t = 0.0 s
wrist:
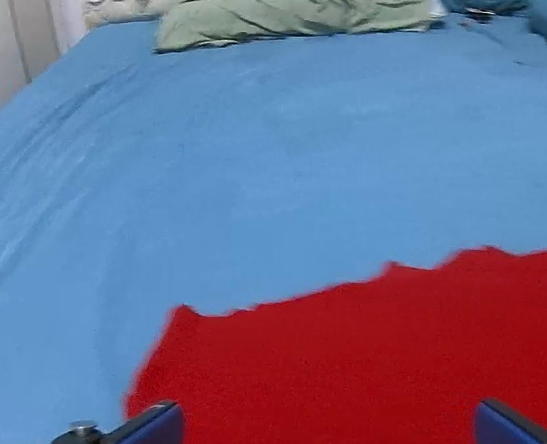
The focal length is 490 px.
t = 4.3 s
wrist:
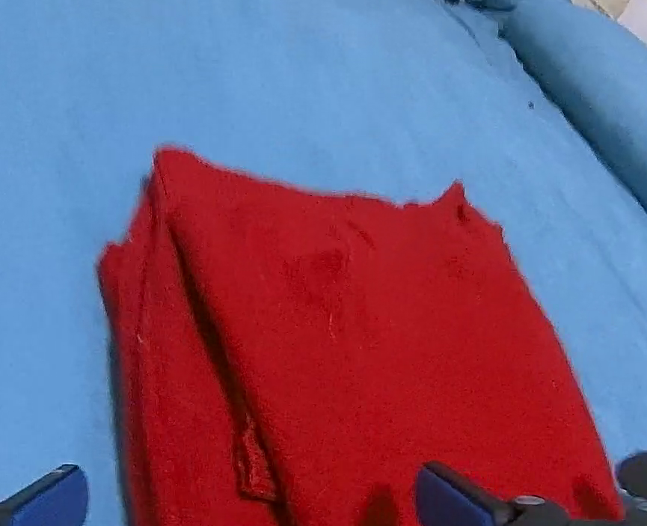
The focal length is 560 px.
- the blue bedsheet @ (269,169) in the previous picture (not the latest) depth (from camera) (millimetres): 489
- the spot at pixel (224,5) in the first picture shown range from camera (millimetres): 1014
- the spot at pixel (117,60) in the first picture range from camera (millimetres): 956
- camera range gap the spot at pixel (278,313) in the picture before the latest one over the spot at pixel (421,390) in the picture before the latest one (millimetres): 65
